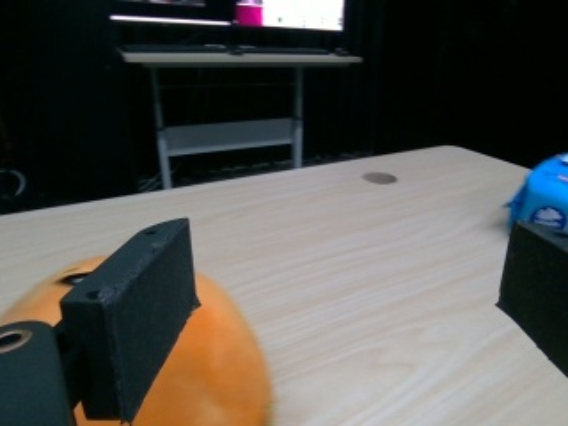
Between the spot at (x=265, y=71) and the spot at (x=350, y=167), the one closer to the camera is the spot at (x=350, y=167).
The picture puts the spot at (x=93, y=57) at a depth of 5 ft.
Looking through the camera, the spot at (x=110, y=63) is about 5 ft away.
